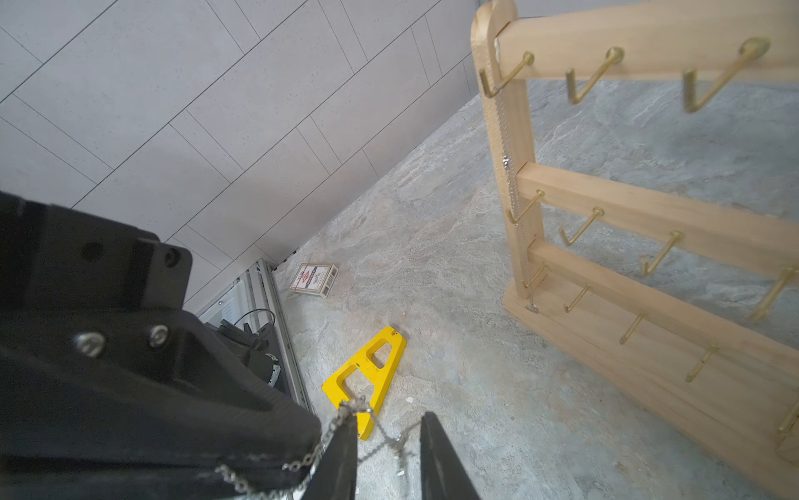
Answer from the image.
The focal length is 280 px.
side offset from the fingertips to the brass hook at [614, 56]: 3.7 in to the right
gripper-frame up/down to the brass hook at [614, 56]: 4.3 in up
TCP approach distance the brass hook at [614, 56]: 3.1 in
